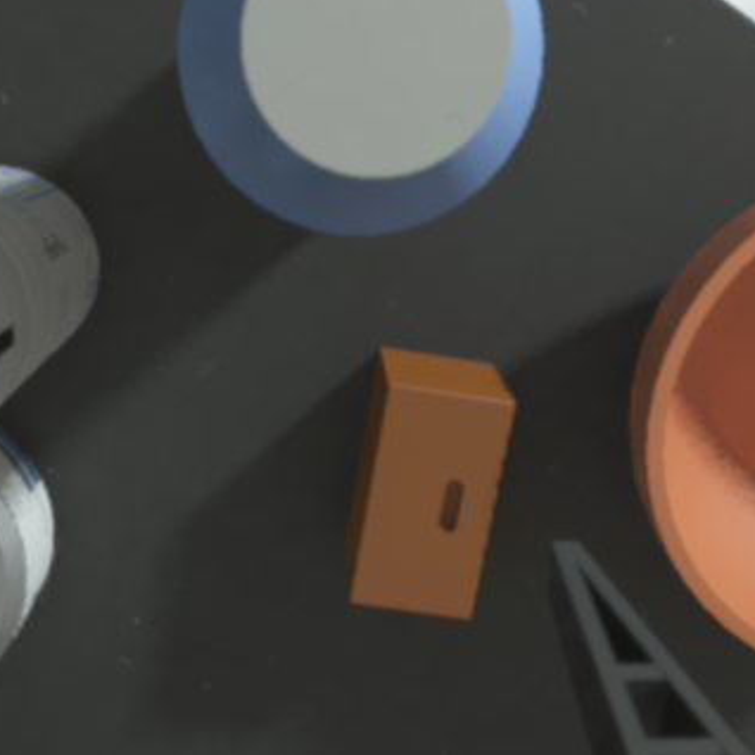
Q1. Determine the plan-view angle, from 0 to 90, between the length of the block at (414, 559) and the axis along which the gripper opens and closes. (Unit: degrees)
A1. 80 degrees.

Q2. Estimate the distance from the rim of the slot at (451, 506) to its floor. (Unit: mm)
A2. 4 mm.

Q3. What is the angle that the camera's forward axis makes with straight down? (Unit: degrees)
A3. 17 degrees.

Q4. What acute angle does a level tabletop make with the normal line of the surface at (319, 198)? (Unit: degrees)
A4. 26 degrees.

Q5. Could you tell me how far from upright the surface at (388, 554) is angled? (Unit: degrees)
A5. 90 degrees.

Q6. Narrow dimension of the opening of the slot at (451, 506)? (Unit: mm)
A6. 5 mm.

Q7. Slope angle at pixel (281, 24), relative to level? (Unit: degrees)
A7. 0 degrees.

